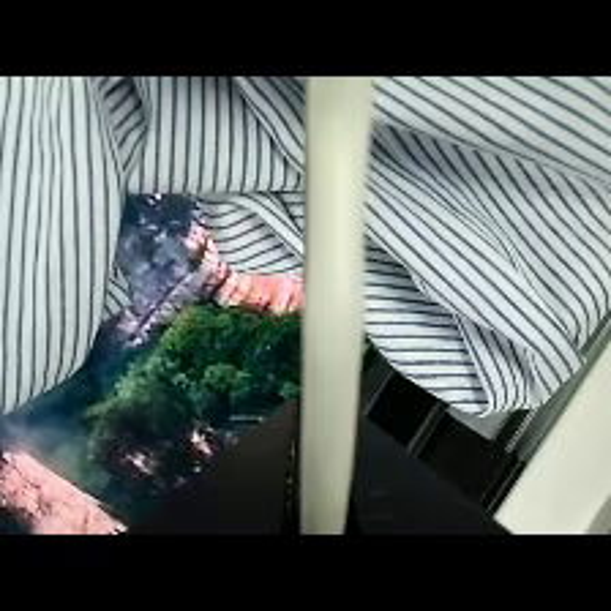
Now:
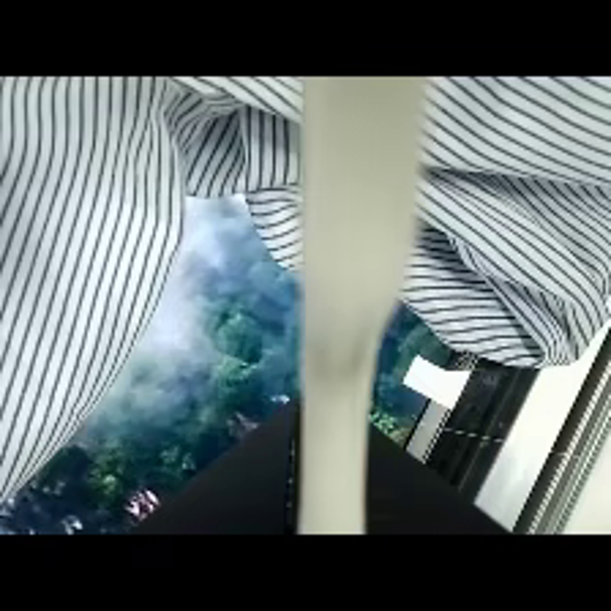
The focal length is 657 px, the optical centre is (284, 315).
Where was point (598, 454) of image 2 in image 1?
out of view
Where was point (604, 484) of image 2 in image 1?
out of view
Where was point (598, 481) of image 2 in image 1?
out of view
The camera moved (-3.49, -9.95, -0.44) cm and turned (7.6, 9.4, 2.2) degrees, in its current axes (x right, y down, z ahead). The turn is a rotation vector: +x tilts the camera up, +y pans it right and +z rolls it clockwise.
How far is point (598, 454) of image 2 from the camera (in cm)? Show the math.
In image 1: out of view, so can't triangulate
Depth: about 31.2 cm
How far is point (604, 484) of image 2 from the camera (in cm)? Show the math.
In image 1: out of view, so can't triangulate
Depth: about 31.4 cm
